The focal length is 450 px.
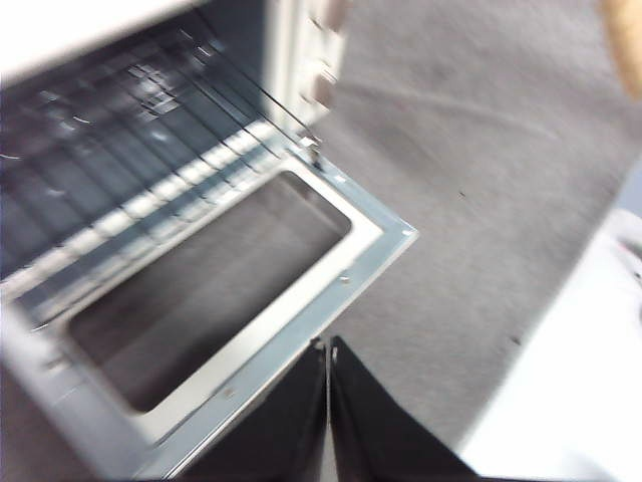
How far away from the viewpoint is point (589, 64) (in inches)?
25.66

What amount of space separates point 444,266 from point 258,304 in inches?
7.08

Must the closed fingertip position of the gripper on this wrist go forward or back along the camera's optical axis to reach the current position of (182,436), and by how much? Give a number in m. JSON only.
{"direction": "forward", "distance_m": 0.161}

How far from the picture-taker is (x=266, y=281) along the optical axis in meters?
0.395

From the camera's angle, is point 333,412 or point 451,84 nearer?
point 333,412

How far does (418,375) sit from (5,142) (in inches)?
15.10

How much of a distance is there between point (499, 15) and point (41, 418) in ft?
2.429

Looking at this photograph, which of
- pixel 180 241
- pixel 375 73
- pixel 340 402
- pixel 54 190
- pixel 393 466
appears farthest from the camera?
pixel 375 73

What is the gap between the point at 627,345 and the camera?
419mm

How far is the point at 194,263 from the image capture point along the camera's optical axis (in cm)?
39.2

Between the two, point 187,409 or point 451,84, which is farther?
point 451,84

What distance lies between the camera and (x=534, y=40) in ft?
2.172

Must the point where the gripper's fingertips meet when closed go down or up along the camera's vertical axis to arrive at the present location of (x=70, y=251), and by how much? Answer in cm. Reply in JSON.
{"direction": "up", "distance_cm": 2.3}

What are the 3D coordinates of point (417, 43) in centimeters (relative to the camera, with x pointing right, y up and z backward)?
(11.9, 26.4, -61.2)

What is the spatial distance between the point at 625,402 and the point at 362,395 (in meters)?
0.406

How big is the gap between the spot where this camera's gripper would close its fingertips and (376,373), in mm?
261

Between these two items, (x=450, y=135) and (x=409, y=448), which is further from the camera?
(x=450, y=135)

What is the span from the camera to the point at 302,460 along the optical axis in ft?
0.249

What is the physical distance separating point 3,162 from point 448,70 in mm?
498

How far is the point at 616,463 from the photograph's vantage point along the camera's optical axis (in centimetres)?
36.2

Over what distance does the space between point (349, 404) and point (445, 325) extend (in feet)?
1.100

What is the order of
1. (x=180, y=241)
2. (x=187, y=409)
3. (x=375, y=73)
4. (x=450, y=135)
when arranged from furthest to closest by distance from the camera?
(x=375, y=73), (x=450, y=135), (x=180, y=241), (x=187, y=409)

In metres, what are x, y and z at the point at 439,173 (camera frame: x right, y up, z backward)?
(0.121, 0.074, -0.496)

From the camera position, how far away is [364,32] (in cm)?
60.5

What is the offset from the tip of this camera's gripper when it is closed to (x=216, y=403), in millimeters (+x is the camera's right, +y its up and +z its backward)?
(-74, -75, -174)

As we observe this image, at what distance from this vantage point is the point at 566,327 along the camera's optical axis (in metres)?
0.419

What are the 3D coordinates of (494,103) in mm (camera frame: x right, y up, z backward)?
(207, 172, -572)
